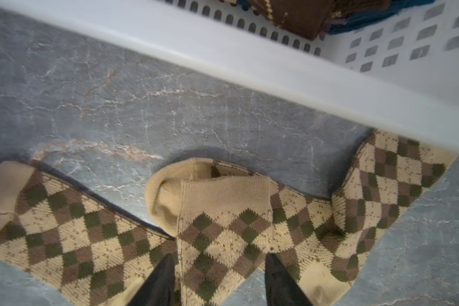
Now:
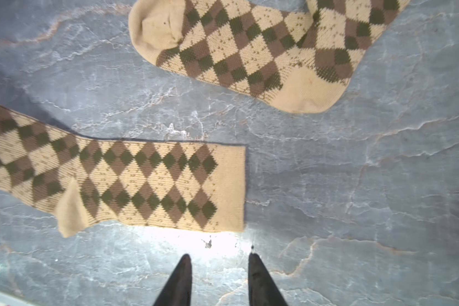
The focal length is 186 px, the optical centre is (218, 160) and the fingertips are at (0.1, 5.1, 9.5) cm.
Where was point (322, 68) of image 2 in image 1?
[336, 270]
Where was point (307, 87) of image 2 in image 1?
[321, 277]
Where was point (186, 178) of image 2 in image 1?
out of view
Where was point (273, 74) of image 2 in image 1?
[293, 265]
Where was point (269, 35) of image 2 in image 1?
[293, 224]
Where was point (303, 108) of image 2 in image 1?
[315, 295]
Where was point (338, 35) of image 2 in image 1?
[354, 246]
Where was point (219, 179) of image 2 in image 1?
out of view
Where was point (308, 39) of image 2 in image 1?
[328, 242]
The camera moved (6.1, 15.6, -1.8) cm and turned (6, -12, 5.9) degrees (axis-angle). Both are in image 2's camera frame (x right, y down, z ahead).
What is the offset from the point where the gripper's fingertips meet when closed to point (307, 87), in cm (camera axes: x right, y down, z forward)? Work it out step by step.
In image 1: (321, 277)
Lens distortion: small
Without the rotation = (321, 277) rotated by (-6, 12, -5.9) degrees = (409, 314)
Disparity in y = 314 - 87 = 227 px
Pixels from centre = 314 - 160 = 154 px
Depth = (focal length · move down - pixels from centre · move ahead) / disparity = (186 · 15.6 - 154 · (-1.8)) / 227 = (2901.6 - (-277.2)) / 227 = 3178.8 / 227 = 14.0 cm
Right of the camera ≈ 6.8 cm
Down from the camera ≈ -5.1 cm
From the fingertips = (right, down, depth) - fingertips = (6.8, -5.1, 14.0) - (0.1, 5.1, 9.5) = (6.7, -10.2, 4.5) cm
Between the fingers? no
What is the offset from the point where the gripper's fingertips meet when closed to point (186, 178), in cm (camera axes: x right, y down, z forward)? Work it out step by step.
In image 1: out of view, so can't triangulate
Estimated depth ≈ 17.3 cm
Right of the camera = (x - centre x) · depth / focal length = (186 - 218) · 17.3 / 186 = -3.0 cm
Down from the camera = (y - centre y) · depth / focal length = (178 - 160) · 17.3 / 186 = 1.7 cm
From the fingertips = (right, down, depth) - fingertips = (-3.0, 1.7, 17.3) - (0.1, 5.1, 9.5) = (-3.1, -3.4, 7.8) cm
Between the fingers? no
